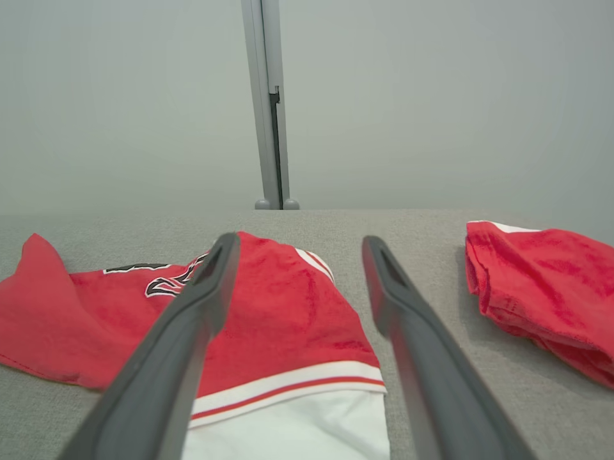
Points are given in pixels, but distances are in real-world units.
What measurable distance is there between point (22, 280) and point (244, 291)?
0.21 metres

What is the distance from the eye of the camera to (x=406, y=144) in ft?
2.18

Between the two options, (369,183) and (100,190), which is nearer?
(369,183)

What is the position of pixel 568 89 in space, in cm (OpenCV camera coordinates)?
(50.4, -27.0, 57.9)

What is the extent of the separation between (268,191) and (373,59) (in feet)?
1.19

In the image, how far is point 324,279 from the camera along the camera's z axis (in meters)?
0.24

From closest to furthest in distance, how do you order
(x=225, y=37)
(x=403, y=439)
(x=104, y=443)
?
(x=104, y=443) < (x=403, y=439) < (x=225, y=37)

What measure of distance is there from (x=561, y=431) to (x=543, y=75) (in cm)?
63.6

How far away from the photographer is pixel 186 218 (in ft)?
1.49

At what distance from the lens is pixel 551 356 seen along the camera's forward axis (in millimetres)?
233

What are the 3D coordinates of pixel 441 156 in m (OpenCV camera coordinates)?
(0.292, -0.160, 0.673)

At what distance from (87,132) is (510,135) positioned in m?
0.94

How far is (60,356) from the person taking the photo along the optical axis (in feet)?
0.72

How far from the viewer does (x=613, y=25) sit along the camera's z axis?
516 mm

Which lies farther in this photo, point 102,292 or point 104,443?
point 102,292

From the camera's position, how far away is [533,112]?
60.8 centimetres

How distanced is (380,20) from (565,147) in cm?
46.4

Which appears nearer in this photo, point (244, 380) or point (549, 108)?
point (244, 380)

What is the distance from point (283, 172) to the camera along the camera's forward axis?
727 mm

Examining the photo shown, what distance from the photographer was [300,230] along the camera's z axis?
40.5 cm

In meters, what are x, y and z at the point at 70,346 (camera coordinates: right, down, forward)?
(-0.174, 0.086, 0.223)

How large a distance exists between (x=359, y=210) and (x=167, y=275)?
0.930 ft

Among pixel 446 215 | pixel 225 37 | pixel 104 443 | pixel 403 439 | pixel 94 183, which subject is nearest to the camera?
pixel 104 443
